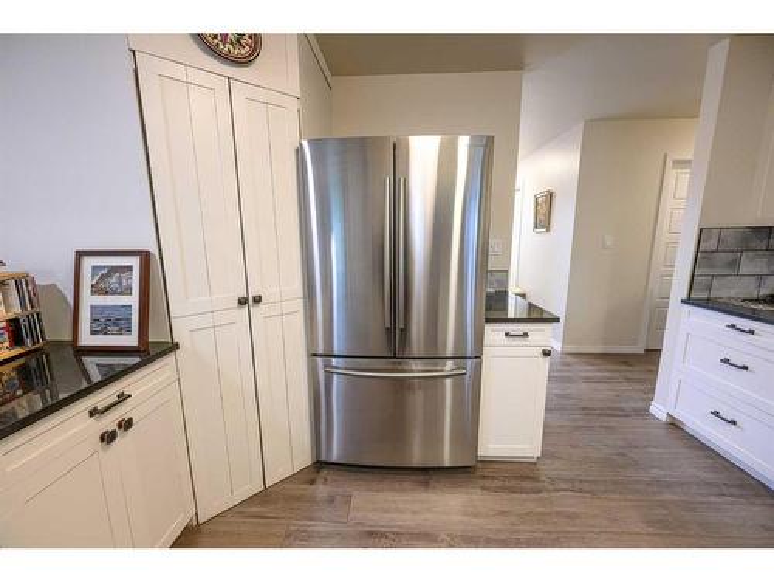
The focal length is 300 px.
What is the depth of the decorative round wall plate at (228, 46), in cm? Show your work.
Edge pixels: (196, 35), (261, 35)
Actual size ~ 26.9 cm
Size in the image = 261 - 196 = 65 px
Distance from the camera = focal length * actual size / size in the image = 300 * 26.9 / 65 = 124.2 cm
